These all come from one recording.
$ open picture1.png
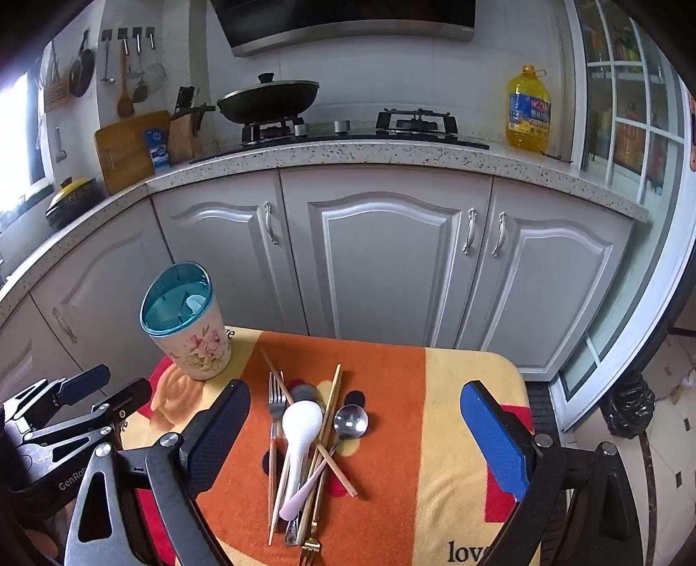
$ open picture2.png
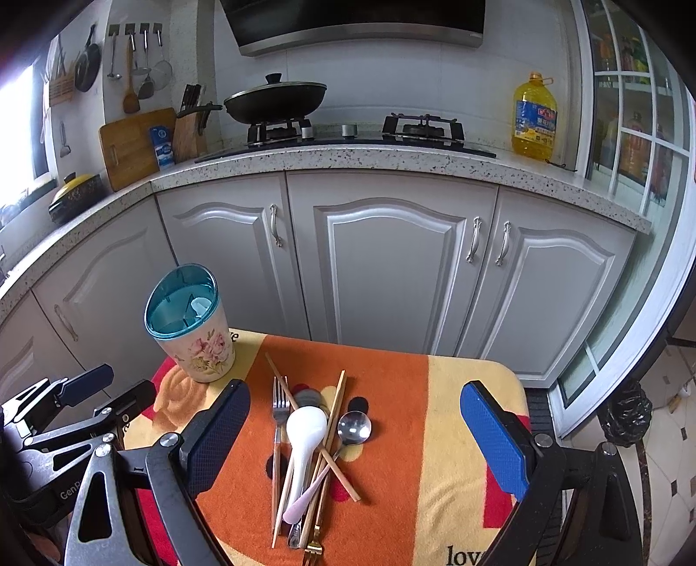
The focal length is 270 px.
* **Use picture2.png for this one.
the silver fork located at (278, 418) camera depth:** 317 mm
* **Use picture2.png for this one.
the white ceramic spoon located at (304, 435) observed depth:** 274 mm
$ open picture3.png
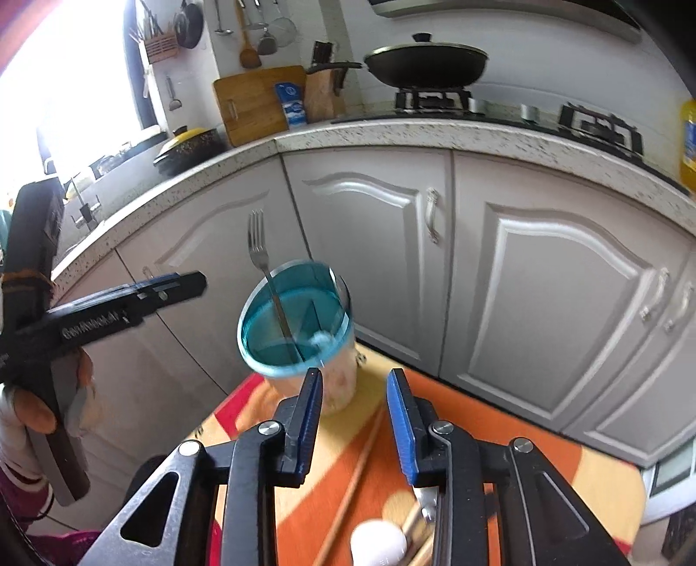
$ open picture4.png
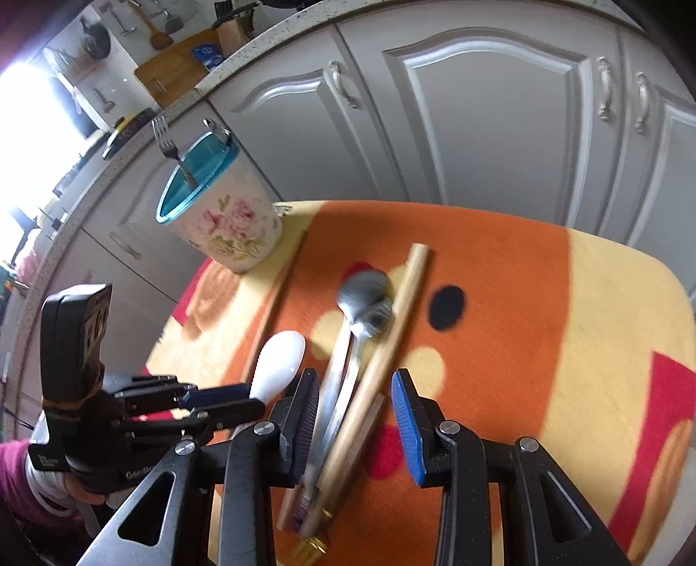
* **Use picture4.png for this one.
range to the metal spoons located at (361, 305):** 200 mm
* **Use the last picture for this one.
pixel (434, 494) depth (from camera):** 124 mm
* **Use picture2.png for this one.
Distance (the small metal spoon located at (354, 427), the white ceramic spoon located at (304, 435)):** 60 mm
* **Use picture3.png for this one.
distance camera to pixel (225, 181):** 520 mm
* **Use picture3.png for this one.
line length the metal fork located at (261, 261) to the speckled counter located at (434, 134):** 314 mm
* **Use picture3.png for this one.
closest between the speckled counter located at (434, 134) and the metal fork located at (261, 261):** the metal fork
